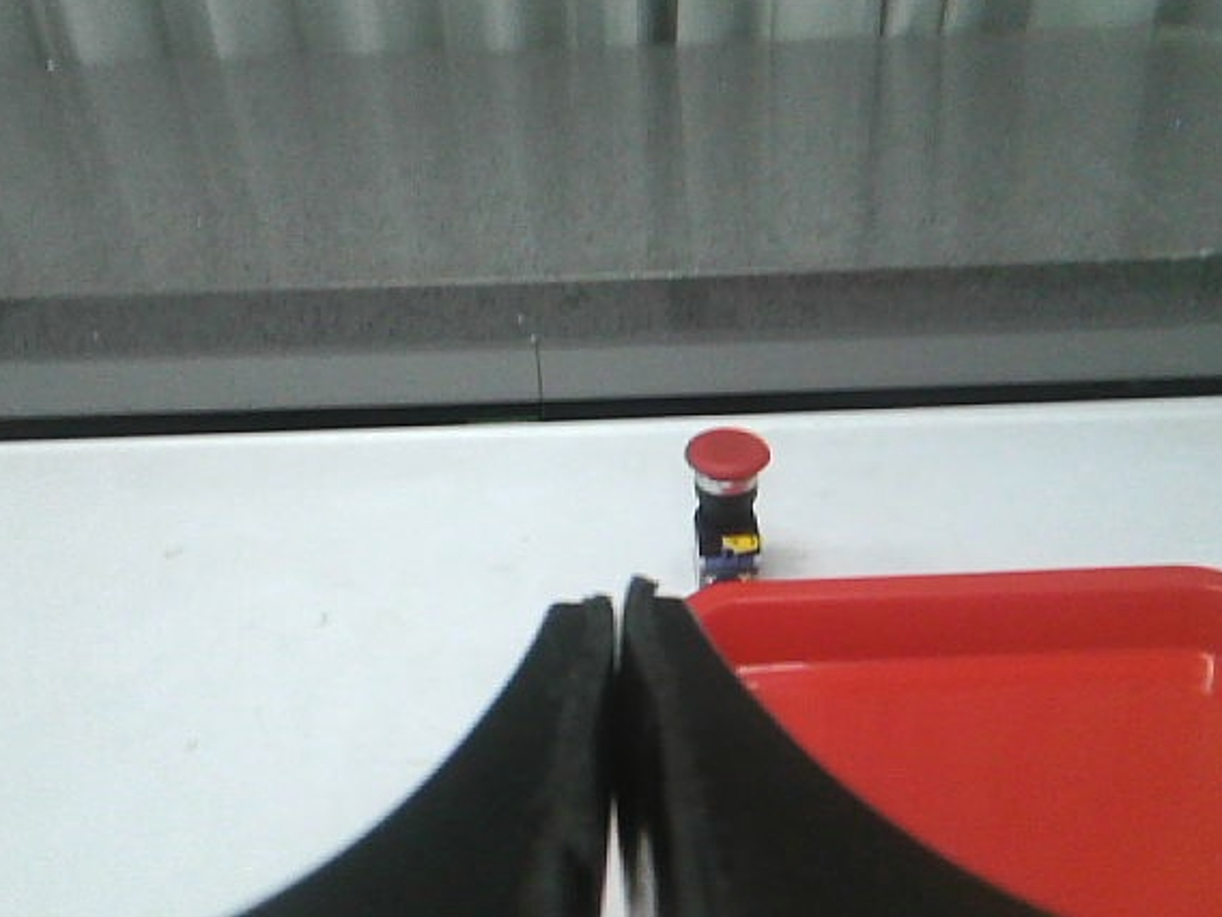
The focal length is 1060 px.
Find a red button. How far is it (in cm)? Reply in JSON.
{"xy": [730, 455], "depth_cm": 47.6}
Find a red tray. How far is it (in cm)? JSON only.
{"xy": [1083, 735], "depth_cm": 42.5}
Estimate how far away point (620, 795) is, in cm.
10.9
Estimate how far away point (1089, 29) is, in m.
1.113
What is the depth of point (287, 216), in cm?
67.8
